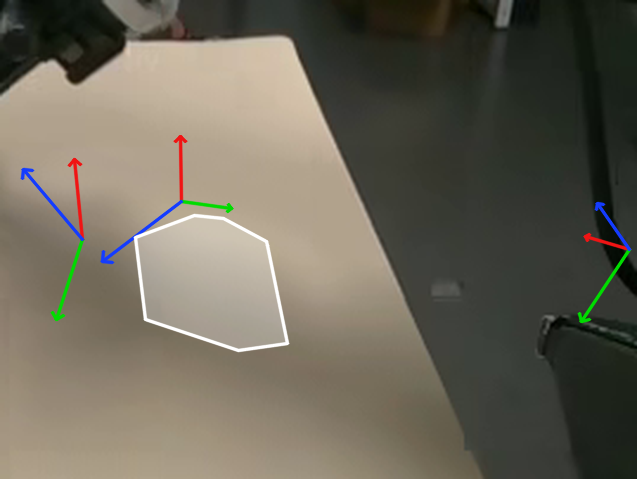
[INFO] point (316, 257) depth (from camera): 40.1 centimeters
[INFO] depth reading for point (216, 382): 33.4 centimeters
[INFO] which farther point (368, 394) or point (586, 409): Point (368, 394)
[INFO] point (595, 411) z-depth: 9.9 centimeters
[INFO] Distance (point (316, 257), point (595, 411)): 30.3 centimeters
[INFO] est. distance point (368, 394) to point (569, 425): 23.1 centimeters
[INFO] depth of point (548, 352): 11.2 centimeters
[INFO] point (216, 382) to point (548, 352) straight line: 23.4 centimeters
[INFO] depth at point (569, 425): 10.5 centimeters
